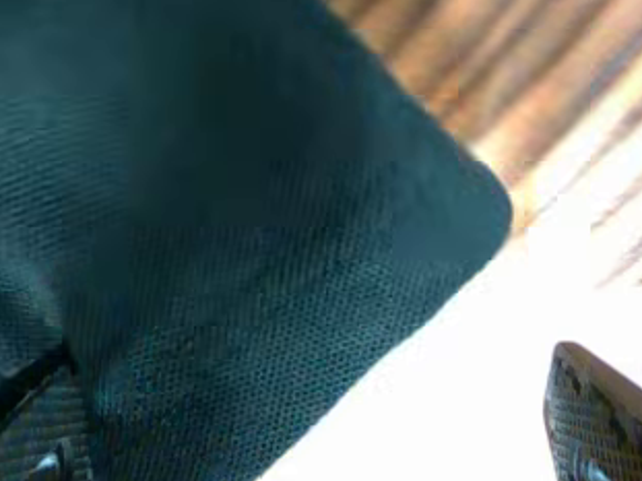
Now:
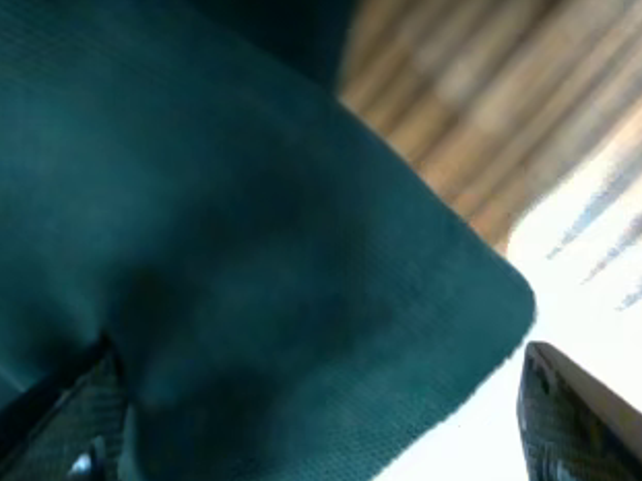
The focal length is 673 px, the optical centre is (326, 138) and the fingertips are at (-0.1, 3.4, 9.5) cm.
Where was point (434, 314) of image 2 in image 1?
[390, 221]
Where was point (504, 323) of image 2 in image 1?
[469, 226]
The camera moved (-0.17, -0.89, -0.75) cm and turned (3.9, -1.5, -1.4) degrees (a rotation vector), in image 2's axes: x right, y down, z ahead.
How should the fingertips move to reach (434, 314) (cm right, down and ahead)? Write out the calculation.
Same point in image 1: (390, 221)
Lens distortion: small
With the camera's turn undone = (390, 221) rotated by (-3.9, 1.5, 1.4) degrees = (406, 270)
Parallax in y = 270 - 314 = -44 px
Pixels from centre = 270 - 138 = 132 px
Depth = (focal length * move down - pixels from centre * move ahead) / parallax = (673 * (-0.89) - 132 * (-0.75)) / (-44) = (-598.97 - (-99)) / (-44) = -499.97 / (-44) = 11.4 cm
Right of the camera = (x - centre x) * depth / focal length = (434 - 326) * 11.4 / 673 = 1.8 cm
Down from the camera = (y - centre y) * depth / focal length = (314 - 138) * 11.4 / 673 = 3.0 cm
Offset = (right, down, depth) - fingertips = (1.8, 3.0, 11.4) - (-0.1, 3.4, 9.5) = (1.9, -0.4, 1.9) cm
Between the fingers? no
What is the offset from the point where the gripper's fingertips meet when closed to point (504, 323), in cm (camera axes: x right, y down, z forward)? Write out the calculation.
Same point in image 1: (469, 226)
Lens distortion: small
With the camera's turn undone = (469, 226) rotated by (-3.9, 1.5, 1.4) degrees = (486, 278)
Parallax in y = 278 - 323 = -45 px
Pixels from centre = 278 - 138 = 140 px
Depth = (focal length * move down - pixels from centre * move ahead) / parallax = (673 * (-0.89) - 140 * (-0.75)) / (-45) = (-598.97 - (-105)) / (-45) = -493.97 / (-45) = 11.0 cm
Right of the camera = (x - centre x) * depth / focal length = (504 - 326) * 11.0 / 673 = 2.9 cm
Down from the camera = (y - centre y) * depth / focal length = (323 - 138) * 11.0 / 673 = 3.0 cm
Offset = (right, down, depth) - fingertips = (2.9, 3.0, 11.0) - (-0.1, 3.4, 9.5) = (3.0, -0.4, 1.5) cm
Between the fingers? maybe
